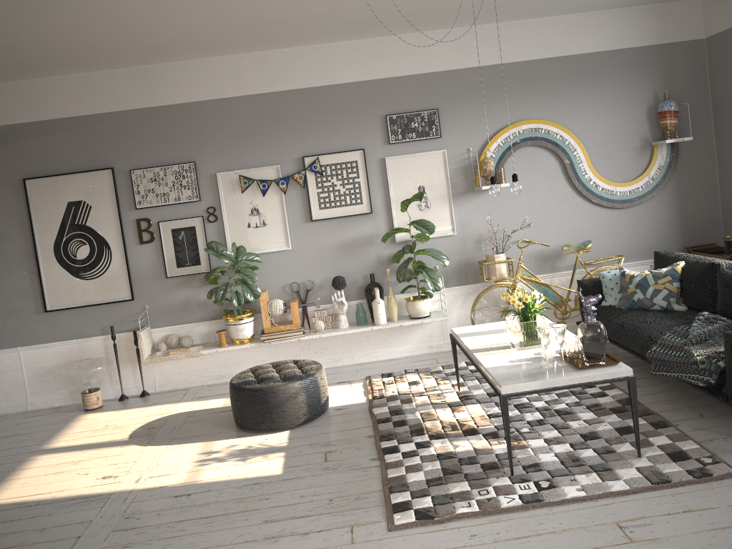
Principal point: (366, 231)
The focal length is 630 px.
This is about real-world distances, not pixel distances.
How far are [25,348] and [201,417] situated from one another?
2038mm

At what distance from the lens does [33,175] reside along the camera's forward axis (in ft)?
18.9

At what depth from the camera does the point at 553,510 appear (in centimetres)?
300

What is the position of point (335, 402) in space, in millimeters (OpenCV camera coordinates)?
(-238, 1344, 4956)

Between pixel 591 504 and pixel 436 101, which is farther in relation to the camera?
pixel 436 101

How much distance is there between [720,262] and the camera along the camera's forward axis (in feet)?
14.9

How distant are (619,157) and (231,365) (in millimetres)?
4174

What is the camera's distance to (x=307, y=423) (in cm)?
459

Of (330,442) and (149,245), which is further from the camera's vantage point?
(149,245)

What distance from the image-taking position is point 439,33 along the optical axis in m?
5.87

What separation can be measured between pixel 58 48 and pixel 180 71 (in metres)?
1.13

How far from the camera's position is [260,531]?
316 cm

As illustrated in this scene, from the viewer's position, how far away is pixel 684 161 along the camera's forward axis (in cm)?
607

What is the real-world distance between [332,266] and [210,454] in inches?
86.8

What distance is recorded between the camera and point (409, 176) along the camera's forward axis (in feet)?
19.4

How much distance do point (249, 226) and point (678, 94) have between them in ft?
14.0

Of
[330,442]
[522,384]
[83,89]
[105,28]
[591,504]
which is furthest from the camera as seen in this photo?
[83,89]

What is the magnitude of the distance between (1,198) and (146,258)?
55.5 inches

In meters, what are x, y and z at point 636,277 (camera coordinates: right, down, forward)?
(2.14, 0.36, 5.01)

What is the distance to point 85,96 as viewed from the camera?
5.74 meters

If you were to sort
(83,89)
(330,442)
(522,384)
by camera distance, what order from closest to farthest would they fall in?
(522,384)
(330,442)
(83,89)

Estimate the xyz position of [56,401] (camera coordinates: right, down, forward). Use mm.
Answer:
(-2876, 1583, 5884)

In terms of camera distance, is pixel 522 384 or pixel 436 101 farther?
pixel 436 101
